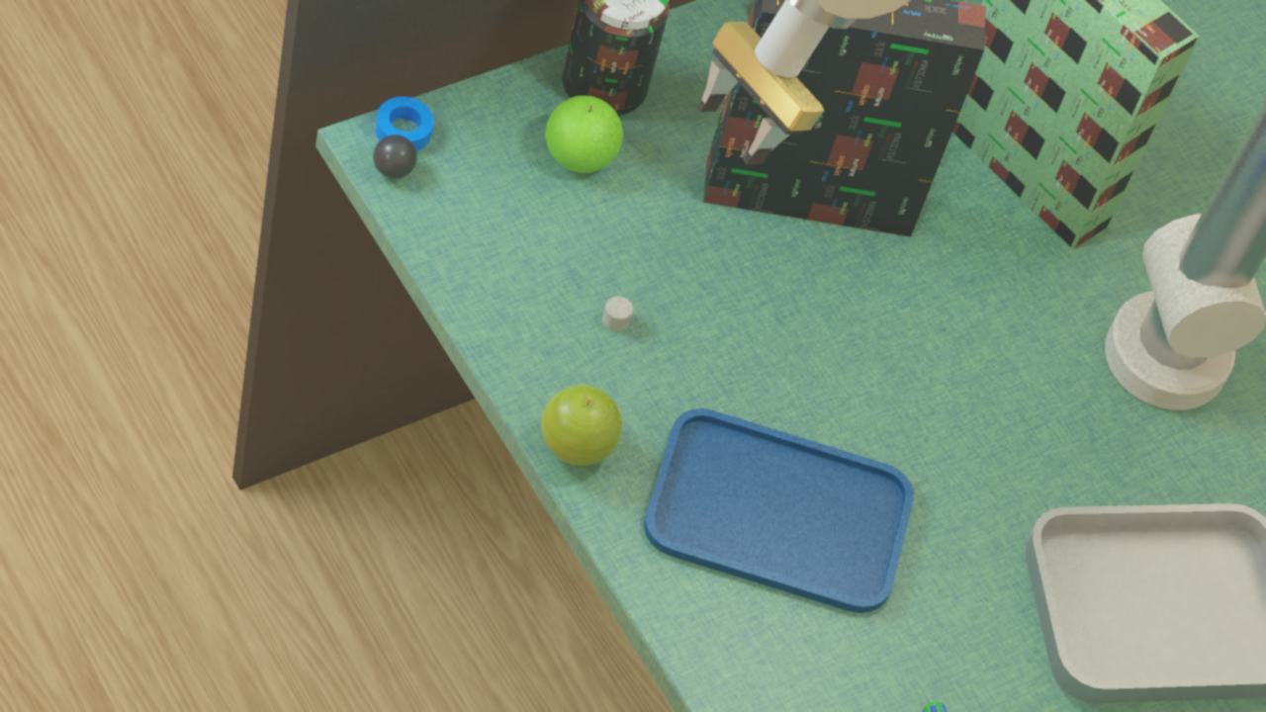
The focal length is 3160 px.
How far apart, point to point, are the tray at x=779, y=510 and the box at x=1072, y=101, in centimetres? Just the number.

50

The box at x=1072, y=101: less than 200 cm from camera?

no

The surface at x=164, y=121 from the surface at x=680, y=523, distance, in centimetres? Just the number.

133

Compute the depth of the surface at x=594, y=12 in camera coordinates. In centimetres, please. Just the number.

303

From the camera, how far is the tray at x=779, y=510, in centimetres? Just the number.

290

